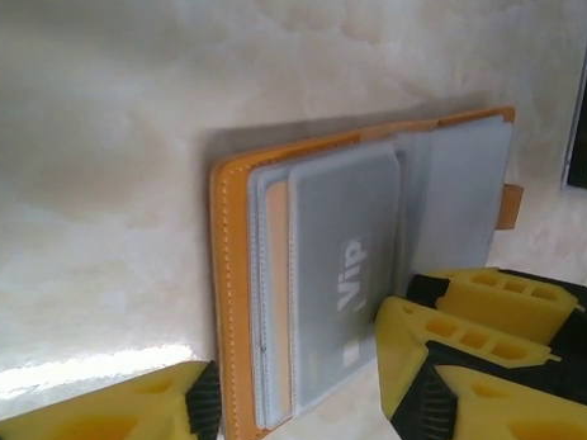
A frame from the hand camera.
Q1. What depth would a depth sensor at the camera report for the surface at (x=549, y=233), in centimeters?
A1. ~31.7 centimeters

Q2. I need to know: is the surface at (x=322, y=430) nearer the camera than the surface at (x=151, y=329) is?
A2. no

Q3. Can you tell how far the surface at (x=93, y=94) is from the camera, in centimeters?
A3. ~11.5 centimeters

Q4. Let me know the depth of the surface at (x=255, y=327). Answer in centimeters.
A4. ~15.7 centimeters

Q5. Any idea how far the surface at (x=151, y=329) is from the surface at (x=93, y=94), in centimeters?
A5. ~6.6 centimeters

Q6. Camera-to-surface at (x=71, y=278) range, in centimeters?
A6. ~12.5 centimeters

